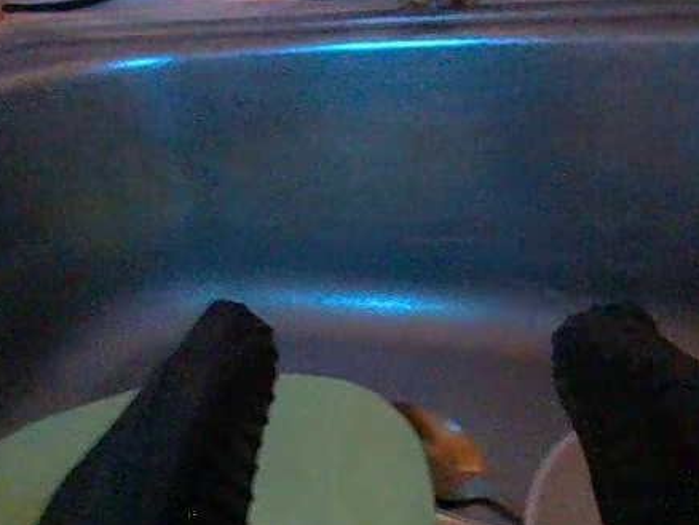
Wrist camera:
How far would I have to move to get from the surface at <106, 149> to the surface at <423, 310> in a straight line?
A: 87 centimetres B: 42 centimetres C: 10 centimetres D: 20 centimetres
D
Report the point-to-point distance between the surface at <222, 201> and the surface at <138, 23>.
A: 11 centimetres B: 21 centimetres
A
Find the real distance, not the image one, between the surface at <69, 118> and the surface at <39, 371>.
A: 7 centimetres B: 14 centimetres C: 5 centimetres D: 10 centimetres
B
